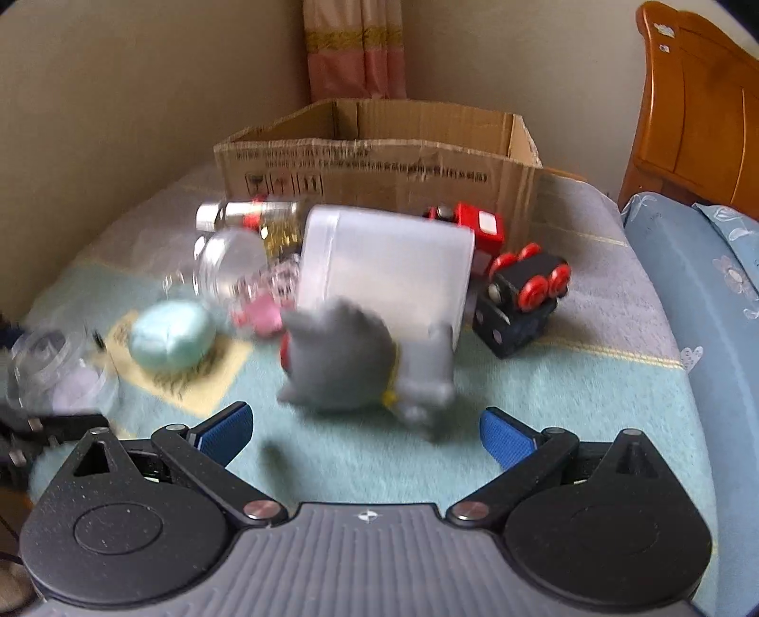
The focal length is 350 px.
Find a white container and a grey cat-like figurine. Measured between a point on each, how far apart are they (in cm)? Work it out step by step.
White container: pixel (404, 268), depth ~ 16.2 cm
Grey cat-like figurine: pixel (341, 359), depth ~ 13.3 cm
Difference across the image ~ 4.7 cm
Depth difference = 16.2 - 13.3 = 2.9 cm
Distance = sqrt(difference across the image**2 + depth difference**2) = sqrt(4.7**2 + 2.9**2) = 5.5 cm
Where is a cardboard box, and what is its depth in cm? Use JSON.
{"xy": [409, 157], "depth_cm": 21.3}
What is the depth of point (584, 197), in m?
0.345
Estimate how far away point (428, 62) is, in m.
0.838
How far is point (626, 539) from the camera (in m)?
0.039
